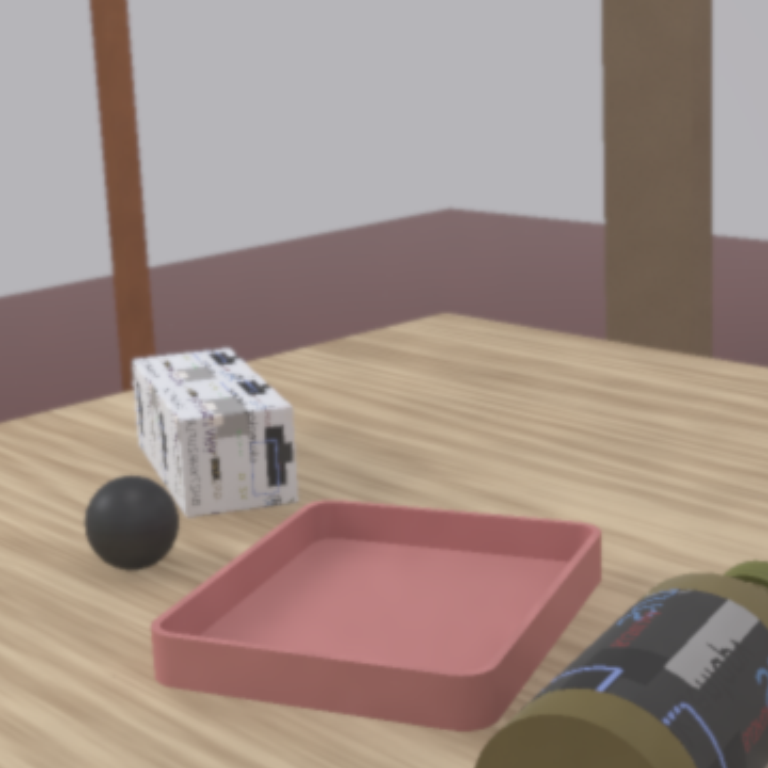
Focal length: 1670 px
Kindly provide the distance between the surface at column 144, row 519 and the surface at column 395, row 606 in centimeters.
10.1 cm
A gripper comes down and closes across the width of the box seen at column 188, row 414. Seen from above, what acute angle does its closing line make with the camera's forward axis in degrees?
72°
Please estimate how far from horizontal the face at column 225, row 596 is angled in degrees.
89°
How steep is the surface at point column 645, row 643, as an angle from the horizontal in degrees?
1°
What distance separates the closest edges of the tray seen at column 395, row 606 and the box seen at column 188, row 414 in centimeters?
5.1 cm
